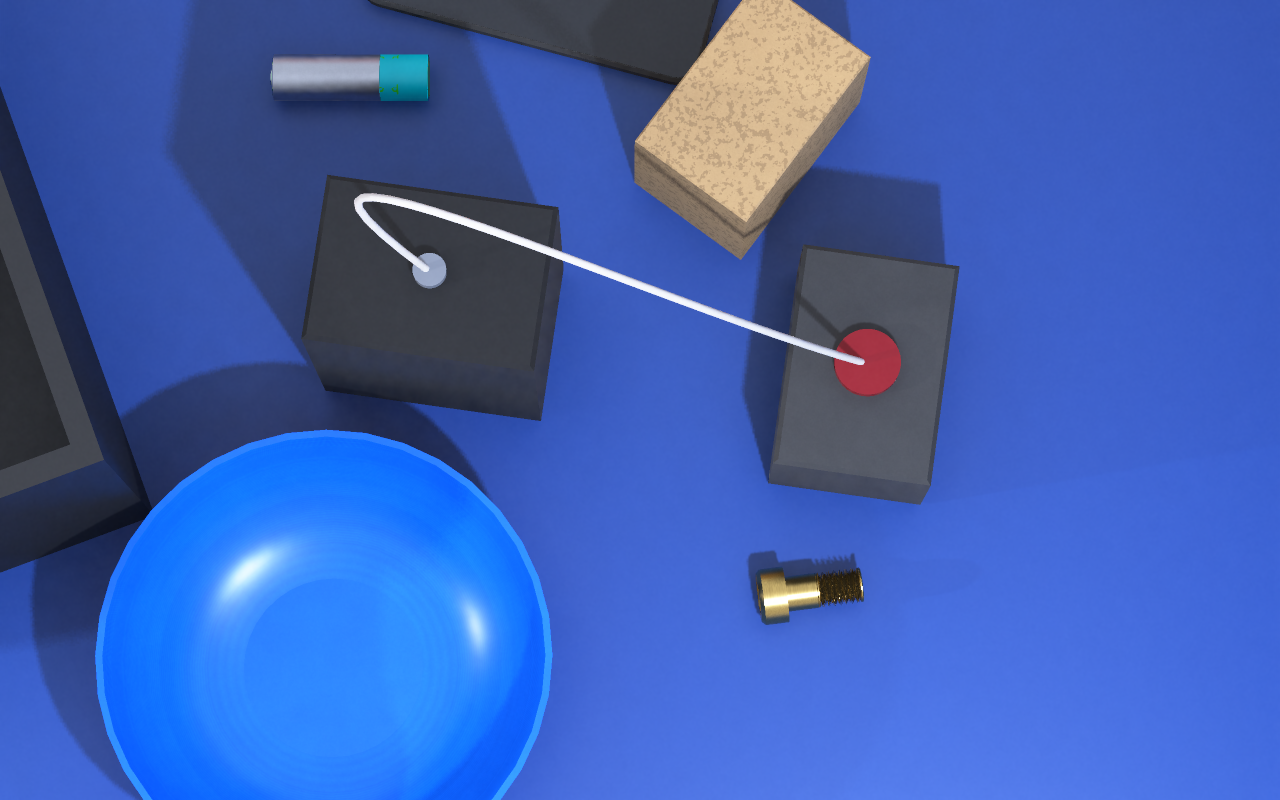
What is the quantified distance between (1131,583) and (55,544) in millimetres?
475

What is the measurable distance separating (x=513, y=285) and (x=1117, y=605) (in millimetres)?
320

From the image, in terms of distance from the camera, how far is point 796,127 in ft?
5.517

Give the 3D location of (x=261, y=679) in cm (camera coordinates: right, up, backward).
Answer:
(-16.7, -12.3, -172.3)

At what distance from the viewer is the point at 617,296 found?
1756mm

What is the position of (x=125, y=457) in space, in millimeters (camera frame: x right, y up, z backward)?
(-223, -25, -1693)

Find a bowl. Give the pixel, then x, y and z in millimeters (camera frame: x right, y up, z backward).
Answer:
(324, 631), at (-139, -102, -1727)

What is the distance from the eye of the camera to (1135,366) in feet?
5.745

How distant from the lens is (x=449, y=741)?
1713 mm

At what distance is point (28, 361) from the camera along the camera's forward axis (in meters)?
1.747

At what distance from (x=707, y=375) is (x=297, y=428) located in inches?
7.27

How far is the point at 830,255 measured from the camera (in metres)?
1.693

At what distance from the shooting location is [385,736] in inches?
67.70

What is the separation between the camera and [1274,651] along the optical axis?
1.731 meters

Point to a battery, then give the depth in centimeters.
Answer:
(350, 77), 175.0 centimeters

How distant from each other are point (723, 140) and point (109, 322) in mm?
293
